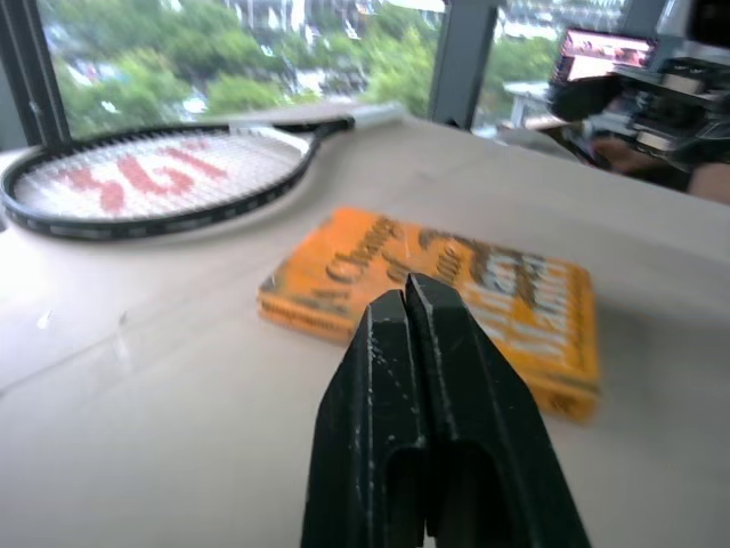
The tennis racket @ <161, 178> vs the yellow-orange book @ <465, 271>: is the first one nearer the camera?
no

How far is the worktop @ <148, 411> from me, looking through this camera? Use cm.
I'd estimate 24.4 cm.

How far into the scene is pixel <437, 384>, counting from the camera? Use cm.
Approximately 6.4 cm.

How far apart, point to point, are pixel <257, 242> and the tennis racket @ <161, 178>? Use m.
My estimate is 0.164 m.

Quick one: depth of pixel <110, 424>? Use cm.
23.5 cm or so.

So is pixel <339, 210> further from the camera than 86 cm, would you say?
no

